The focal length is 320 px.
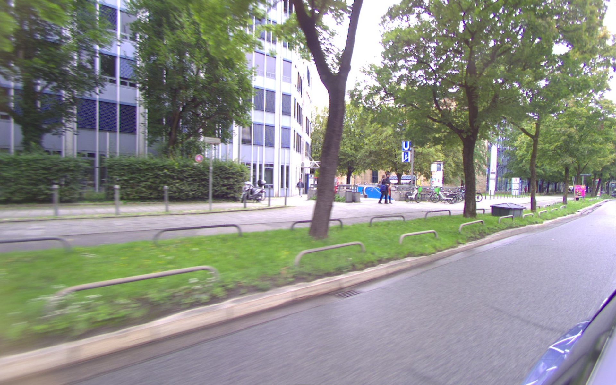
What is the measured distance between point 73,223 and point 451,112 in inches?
540

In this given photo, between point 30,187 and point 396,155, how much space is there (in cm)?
3753

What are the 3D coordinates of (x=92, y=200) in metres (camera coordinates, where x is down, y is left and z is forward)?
(0.50, 9.99, 15.05)

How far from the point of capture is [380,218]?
1185 centimetres

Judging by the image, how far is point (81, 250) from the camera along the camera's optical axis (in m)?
5.56

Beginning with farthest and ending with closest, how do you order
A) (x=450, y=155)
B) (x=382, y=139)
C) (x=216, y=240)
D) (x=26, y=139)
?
1. (x=450, y=155)
2. (x=382, y=139)
3. (x=26, y=139)
4. (x=216, y=240)

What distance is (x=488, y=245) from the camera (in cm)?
878

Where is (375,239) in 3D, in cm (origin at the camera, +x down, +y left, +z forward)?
(122, -179, 790)

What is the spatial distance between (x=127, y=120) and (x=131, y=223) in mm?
22369

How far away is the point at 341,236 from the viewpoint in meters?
7.77

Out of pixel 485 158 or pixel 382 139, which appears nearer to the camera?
pixel 382 139

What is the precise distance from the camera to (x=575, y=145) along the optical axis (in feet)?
78.5

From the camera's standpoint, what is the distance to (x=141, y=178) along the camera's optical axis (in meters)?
15.1

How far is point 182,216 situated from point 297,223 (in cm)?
372

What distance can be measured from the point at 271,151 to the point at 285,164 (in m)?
1.86

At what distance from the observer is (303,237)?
23.8ft

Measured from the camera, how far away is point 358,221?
34.3ft

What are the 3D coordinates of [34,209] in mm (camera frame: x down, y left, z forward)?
(718, 9588, 11346)

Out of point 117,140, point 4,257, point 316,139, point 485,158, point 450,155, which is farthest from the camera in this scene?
point 485,158

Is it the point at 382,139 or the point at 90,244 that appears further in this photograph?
the point at 382,139

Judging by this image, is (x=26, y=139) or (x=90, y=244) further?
(x=26, y=139)

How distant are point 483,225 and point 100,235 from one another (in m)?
10.8

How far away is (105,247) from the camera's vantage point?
5.81m
